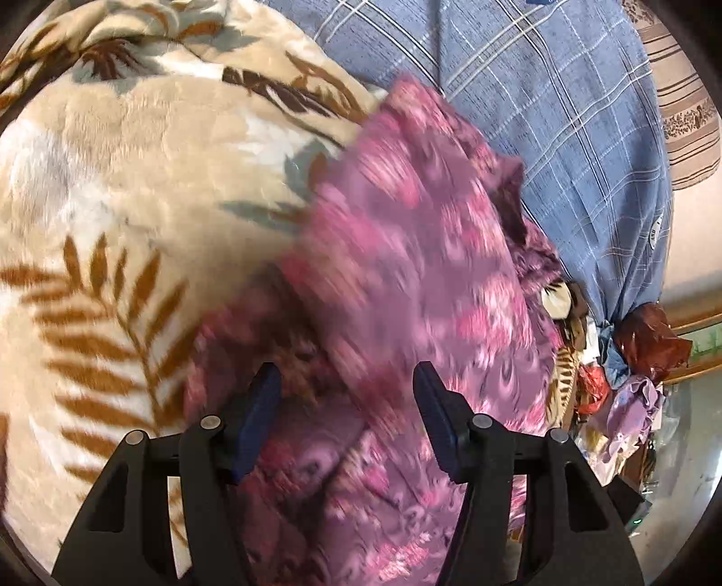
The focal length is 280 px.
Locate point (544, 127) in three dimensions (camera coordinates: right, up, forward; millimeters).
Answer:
(233, 200, 223)

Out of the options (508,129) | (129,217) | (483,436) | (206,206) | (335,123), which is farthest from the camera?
(508,129)

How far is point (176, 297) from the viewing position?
0.112m

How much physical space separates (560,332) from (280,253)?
520 mm

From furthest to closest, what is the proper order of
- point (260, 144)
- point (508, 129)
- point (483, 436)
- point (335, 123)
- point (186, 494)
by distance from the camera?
point (508, 129)
point (335, 123)
point (260, 144)
point (483, 436)
point (186, 494)

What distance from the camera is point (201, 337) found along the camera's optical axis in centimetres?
11.1

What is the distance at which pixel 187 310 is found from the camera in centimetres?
11.4

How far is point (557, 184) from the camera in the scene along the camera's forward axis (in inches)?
10.87

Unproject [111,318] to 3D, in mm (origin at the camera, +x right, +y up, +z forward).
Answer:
(-107, -10, 91)

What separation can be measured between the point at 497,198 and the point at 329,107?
0.646 feet

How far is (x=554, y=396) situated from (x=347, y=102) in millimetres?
520

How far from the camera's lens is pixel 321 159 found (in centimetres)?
18.2

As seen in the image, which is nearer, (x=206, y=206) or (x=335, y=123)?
(x=206, y=206)

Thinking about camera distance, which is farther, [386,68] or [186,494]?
[386,68]

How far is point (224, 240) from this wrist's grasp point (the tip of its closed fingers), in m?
0.090

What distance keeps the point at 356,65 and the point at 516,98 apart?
17.6 cm

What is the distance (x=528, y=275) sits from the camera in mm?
305

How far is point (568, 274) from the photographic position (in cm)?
38.5

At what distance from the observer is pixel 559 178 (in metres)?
0.269

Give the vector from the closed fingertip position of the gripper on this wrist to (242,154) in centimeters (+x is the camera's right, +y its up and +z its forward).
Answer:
(-6.4, 12.1, 1.5)

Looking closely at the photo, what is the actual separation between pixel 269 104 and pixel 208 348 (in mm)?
165

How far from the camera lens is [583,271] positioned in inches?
14.84

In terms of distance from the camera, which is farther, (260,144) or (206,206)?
(260,144)

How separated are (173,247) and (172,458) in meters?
0.096

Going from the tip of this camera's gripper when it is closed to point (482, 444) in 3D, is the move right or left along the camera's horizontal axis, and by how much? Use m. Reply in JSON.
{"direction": "right", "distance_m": 0.039}

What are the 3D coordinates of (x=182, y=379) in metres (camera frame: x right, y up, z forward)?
(-0.076, -0.039, 0.107)

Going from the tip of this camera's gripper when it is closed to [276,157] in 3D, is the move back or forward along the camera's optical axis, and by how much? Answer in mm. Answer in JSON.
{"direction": "forward", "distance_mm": 30}
